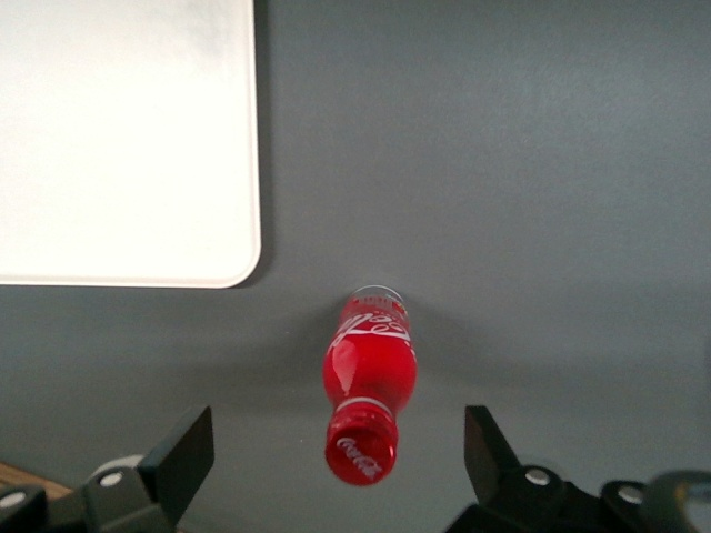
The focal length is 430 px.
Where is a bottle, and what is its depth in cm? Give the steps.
Position in the image: (369, 363)
Opposite edges: (324, 385), (413, 385)
Size in pixels = 413 - 324 = 89 px
Actual size ≈ 4.5 cm
Depth = focal length · actual size / size in pixels = 430 · 4.5 / 89 = 21.7 cm
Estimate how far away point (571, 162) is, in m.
0.316
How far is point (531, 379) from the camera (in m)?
0.344
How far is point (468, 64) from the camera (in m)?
0.308
